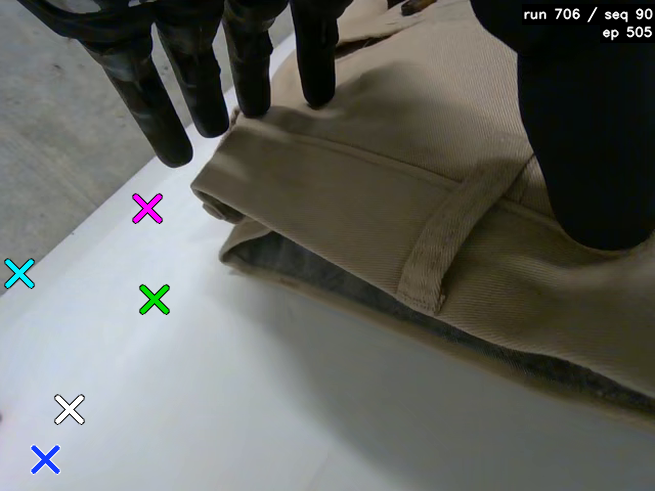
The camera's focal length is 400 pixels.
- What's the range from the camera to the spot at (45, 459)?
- Roughly 18.0cm
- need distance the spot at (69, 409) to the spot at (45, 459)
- Roughly 2.4cm
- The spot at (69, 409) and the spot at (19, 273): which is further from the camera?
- The spot at (19, 273)
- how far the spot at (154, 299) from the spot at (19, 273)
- Roughly 39.1cm
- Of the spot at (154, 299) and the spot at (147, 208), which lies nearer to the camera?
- The spot at (154, 299)
